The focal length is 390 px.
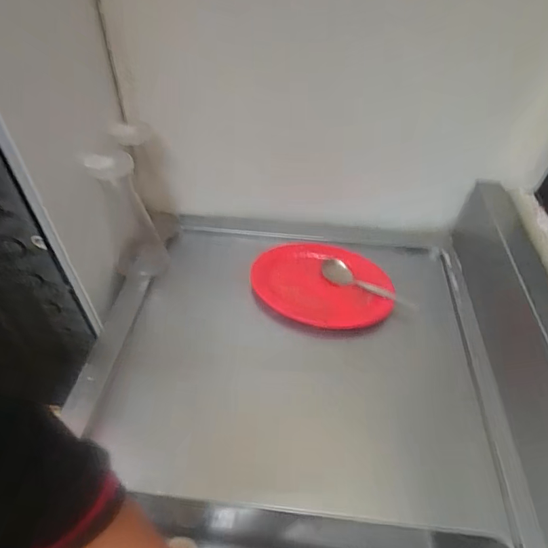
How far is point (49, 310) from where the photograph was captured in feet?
2.516

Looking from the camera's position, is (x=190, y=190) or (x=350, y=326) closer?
(x=350, y=326)

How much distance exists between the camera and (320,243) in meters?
0.872

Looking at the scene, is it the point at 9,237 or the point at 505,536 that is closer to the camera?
the point at 505,536

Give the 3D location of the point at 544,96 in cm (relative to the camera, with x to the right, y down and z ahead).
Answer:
(43.3, -28.3, 62.8)

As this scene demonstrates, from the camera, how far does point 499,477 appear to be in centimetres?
56.9

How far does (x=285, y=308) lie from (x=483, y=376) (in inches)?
14.17

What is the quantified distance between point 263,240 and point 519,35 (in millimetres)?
588

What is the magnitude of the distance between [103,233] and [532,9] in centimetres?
75.4

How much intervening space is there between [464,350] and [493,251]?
7.39 inches

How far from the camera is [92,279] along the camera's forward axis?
0.830 metres

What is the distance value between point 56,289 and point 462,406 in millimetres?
745

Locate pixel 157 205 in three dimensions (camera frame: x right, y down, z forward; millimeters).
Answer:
(-319, -188, 1071)

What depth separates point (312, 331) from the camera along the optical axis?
2.418ft

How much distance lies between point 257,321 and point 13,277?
439 mm

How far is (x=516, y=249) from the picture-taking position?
0.628 meters

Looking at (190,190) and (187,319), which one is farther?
(190,190)

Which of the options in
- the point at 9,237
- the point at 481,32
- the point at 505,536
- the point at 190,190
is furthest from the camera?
the point at 190,190

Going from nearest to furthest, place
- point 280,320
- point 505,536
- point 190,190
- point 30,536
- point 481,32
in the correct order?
point 30,536 → point 481,32 → point 505,536 → point 280,320 → point 190,190

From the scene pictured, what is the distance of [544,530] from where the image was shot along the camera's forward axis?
496 millimetres

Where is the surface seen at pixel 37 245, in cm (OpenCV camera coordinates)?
(-38.9, -4.7, 64.6)

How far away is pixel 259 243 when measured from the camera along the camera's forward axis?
88.4 centimetres

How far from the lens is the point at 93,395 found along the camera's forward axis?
639 millimetres
